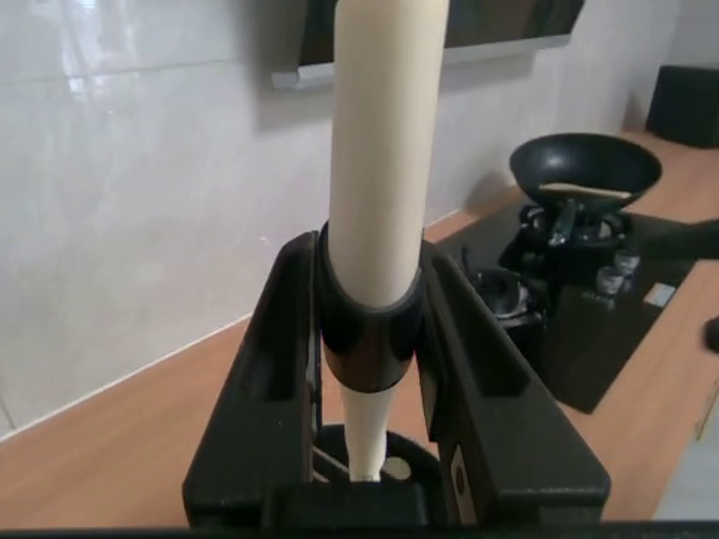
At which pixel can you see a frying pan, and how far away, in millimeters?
(586, 165), 1111 millimeters

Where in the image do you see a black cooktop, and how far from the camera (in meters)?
(599, 324), 0.756 meters

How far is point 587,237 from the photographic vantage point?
2.959 ft

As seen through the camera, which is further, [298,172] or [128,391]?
[298,172]

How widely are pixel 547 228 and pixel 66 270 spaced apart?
2.653 feet

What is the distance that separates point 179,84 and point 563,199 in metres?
0.70

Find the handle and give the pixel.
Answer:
(378, 150)

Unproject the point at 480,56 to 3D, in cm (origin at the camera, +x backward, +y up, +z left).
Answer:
(-89.7, 38.6, -21.6)

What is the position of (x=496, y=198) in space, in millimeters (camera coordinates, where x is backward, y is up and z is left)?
(-1262, 180, -345)

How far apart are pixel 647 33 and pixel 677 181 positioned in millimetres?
729

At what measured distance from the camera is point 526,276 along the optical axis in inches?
34.45

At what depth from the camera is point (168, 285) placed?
2.212ft

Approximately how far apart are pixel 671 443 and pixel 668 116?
150.8 centimetres

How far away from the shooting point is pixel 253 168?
72.3 centimetres

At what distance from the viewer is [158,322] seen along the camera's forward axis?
26.81 inches

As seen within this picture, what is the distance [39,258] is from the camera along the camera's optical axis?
0.53 metres

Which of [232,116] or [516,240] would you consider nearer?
[232,116]

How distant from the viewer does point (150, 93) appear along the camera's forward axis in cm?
57.1

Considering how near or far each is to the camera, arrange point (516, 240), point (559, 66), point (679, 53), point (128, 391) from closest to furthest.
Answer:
point (128, 391) < point (516, 240) < point (559, 66) < point (679, 53)

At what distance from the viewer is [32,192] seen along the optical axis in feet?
1.66
